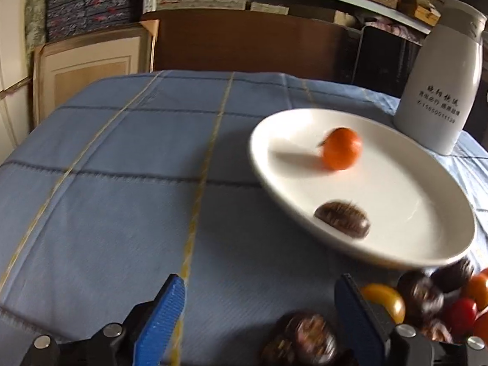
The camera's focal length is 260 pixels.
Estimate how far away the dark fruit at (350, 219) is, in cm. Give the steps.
True size ≈ 4.0 cm
Edges: (322, 204), (369, 230)
Size in the image = √((369 − 322)² + (230 − 204)²) = 54 px
Distance from the camera = focal length × true size / size in the image = 260 × 4.0 / 54 = 19.3 cm
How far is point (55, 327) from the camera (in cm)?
12.2
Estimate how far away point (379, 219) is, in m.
0.227
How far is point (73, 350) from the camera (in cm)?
6.1
